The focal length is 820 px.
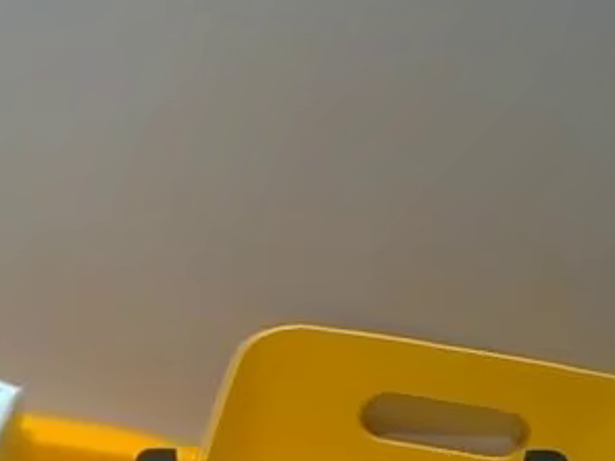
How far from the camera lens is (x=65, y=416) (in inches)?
17.06

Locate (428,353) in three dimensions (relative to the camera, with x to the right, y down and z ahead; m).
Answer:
(0.055, 0.056, 0.371)

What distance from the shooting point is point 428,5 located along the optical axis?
30.5cm

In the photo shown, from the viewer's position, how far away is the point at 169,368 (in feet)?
1.332

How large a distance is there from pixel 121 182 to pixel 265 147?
0.222 ft

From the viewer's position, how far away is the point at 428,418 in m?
0.393

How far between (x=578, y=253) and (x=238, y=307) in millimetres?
153

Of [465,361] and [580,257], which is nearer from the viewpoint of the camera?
[580,257]

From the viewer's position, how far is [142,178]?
0.358 meters

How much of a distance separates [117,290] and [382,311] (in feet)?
0.412

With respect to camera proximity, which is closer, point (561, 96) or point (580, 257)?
point (561, 96)

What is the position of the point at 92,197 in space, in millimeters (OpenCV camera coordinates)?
(-95, -14, 366)

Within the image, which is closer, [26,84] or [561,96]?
[561,96]

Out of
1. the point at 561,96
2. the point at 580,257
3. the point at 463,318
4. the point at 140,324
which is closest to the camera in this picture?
the point at 561,96

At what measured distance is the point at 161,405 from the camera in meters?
0.419

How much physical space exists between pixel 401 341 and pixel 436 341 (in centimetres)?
1.7

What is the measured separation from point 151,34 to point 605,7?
0.168m

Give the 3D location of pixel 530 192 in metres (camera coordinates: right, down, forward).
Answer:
(0.089, -0.015, 0.332)

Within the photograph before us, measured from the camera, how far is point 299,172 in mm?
344

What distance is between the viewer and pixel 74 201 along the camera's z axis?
0.368 meters

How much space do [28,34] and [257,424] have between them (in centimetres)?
19.5

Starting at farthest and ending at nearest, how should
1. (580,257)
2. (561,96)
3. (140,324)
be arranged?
(140,324), (580,257), (561,96)

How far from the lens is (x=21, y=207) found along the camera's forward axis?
37.5 centimetres
